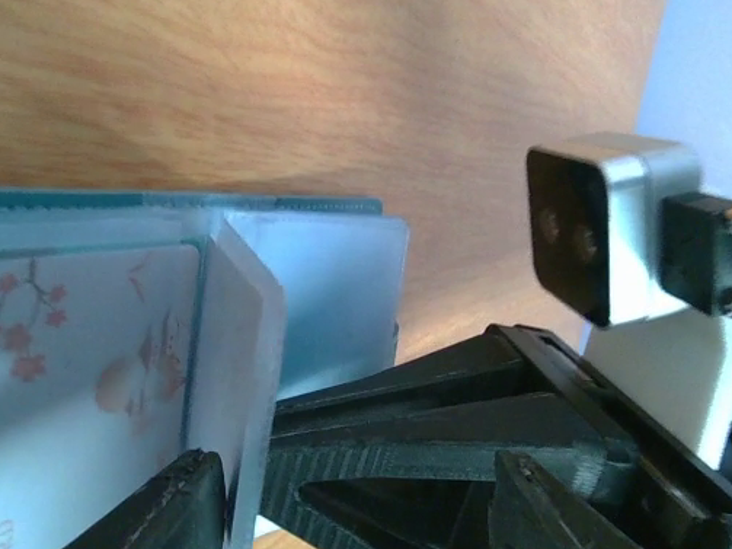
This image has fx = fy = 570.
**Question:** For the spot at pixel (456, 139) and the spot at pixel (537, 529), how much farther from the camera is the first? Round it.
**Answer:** 0.17 m

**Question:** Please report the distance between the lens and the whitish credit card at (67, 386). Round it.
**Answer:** 0.10 m

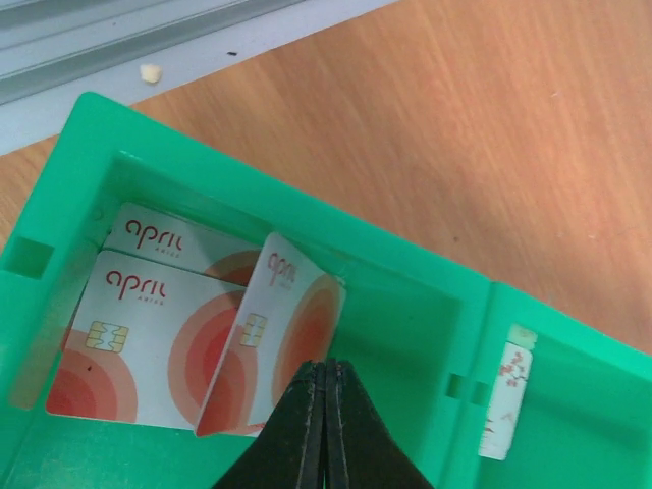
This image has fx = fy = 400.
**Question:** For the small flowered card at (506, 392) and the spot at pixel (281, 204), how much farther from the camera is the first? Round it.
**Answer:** 0.11 m

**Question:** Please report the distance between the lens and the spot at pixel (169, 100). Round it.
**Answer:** 0.16 m

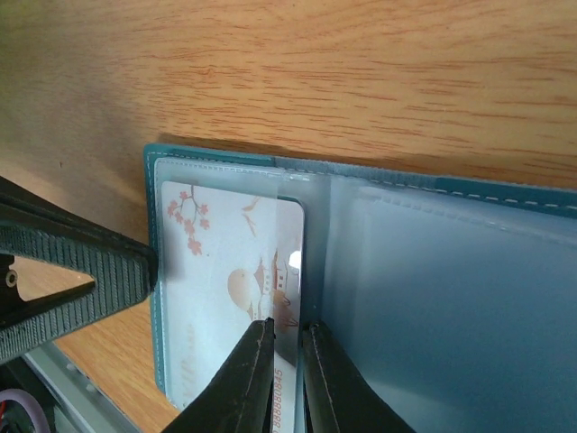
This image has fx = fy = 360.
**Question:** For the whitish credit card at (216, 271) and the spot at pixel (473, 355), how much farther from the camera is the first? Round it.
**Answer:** 0.03 m

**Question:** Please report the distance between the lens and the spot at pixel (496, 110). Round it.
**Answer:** 0.07 m

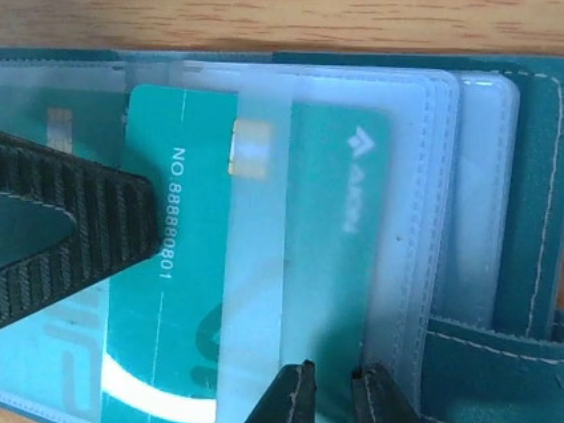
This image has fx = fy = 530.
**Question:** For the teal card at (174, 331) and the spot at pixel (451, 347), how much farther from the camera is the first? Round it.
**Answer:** 0.03 m

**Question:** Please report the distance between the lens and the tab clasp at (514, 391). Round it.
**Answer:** 0.08 m

